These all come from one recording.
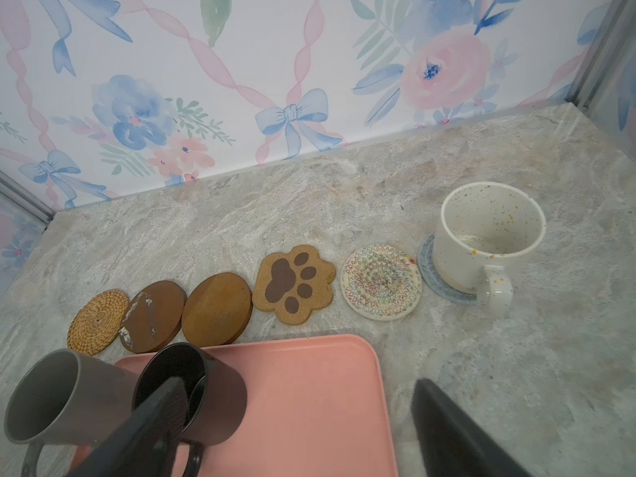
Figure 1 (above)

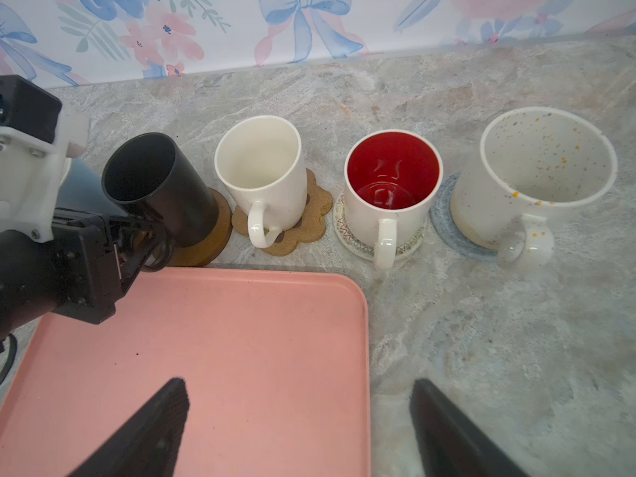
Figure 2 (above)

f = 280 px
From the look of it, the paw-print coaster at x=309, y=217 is 331 millimeters from the camera.
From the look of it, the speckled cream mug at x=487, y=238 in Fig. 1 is 363 millimeters from the camera.
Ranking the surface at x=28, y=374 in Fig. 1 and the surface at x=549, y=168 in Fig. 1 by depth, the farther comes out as the surface at x=549, y=168 in Fig. 1.
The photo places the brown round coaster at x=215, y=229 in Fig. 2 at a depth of 330 millimeters.
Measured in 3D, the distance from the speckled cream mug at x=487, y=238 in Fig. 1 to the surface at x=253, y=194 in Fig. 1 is 387 millimeters.
